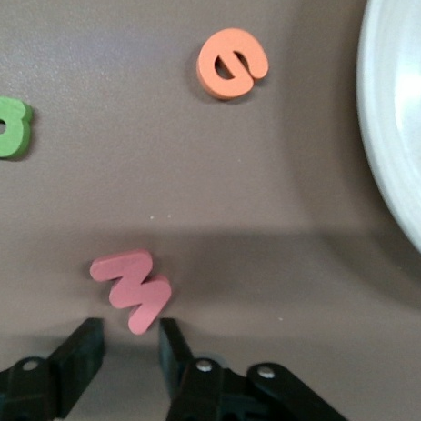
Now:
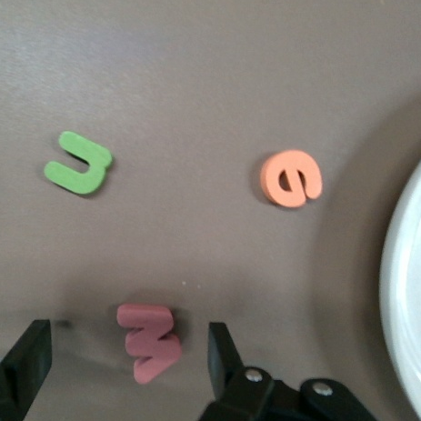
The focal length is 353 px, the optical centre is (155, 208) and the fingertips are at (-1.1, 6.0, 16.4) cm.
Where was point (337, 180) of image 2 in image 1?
[285, 47]
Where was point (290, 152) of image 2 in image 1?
[219, 34]
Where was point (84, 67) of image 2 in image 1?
out of view
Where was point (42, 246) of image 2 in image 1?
out of view
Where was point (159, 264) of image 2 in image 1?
[119, 204]
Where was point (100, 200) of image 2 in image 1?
[34, 158]
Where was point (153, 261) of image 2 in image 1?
[111, 204]
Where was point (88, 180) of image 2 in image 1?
[9, 139]
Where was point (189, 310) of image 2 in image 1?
[168, 243]
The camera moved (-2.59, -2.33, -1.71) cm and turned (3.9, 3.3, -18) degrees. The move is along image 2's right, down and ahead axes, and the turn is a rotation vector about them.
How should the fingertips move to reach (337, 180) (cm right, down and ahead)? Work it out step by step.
Match in image 1: (285, 47)
Lens distortion: small
Corrected for the turn = (285, 47) rotated by (-3.9, -3.3, 18) degrees = (297, 120)
Shift in y = 120 − 180 = -60 px
Pixels from centre = 120 − 208 = -88 px
Depth = (focal length × move down − pixels from centre × move ahead) / shift = (353 × (-2.33) − (-88) × (-1.71)) / (-60) = (-822.49 − 150.48) / (-60) = -972.97 / (-60) = 16.2 cm
Right of the camera = (x − centre x) × depth / focal length = (337 − 155) × 16.2 / 353 = 8.4 cm
Down from the camera = (y − centre y) × depth / focal length = (180 − 208) × 16.2 / 353 = -1.3 cm
From the fingertips = (right, down, depth) − fingertips = (8.4, -1.3, 16.2) − (-1.1, 6.0, 16.4) = (9.5, -7.3, -0.2) cm
Between the fingers? no
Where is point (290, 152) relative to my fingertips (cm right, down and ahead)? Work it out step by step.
Match in image 1: (219, 34)
Lens distortion: small
Corrected for the turn = (219, 34) rotated by (-3.9, -3.3, 18) degrees = (242, 88)
Shift in y = 88 − 152 = -64 px
Pixels from centre = 88 − 208 = -120 px
Depth = (focal length × move down − pixels from centre × move ahead) / shift = (353 × (-2.33) − (-120) × (-1.71)) / (-64) = (-822.49 − 205.2) / (-64) = -1027.69 / (-64) = 16.1 cm
Right of the camera = (x − centre x) × depth / focal length = (290 − 155) × 16.1 / 353 = 6.2 cm
Down from the camera = (y − centre y) × depth / focal length = (152 − 208) × 16.1 / 353 = -2.6 cm
From the fingertips = (right, down, depth) − fingertips = (6.2, -2.6, 16.1) − (-1.1, 6.0, 16.4) = (7.3, -8.6, -0.3) cm
Between the fingers? no
